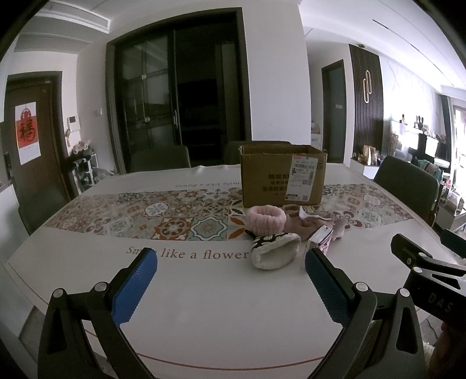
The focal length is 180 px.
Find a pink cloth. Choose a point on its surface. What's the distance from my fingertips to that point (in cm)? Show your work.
Where the fingertips would meet: at (230, 245), depth ≈ 13.1 cm
Pink cloth: at (264, 220), depth ≈ 35.7 cm
Ahead = object depth - fingertip depth = 35.7 - 13.1 = 22.6 cm
Right of the fingertips ≈ 6.8 cm
Down from the fingertips ≈ 1.0 cm
Total distance = sqrt(ahead^2 + right^2 + down^2) = sqrt(22.6^2 + 6.8^2 + 1.0^2) = 23.6 cm
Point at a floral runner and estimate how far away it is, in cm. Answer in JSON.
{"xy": [199, 215], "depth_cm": 48.6}
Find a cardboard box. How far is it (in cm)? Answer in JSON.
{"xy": [269, 179], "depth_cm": 45.9}
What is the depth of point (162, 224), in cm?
45.2
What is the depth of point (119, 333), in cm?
4.1
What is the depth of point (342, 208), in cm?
45.7
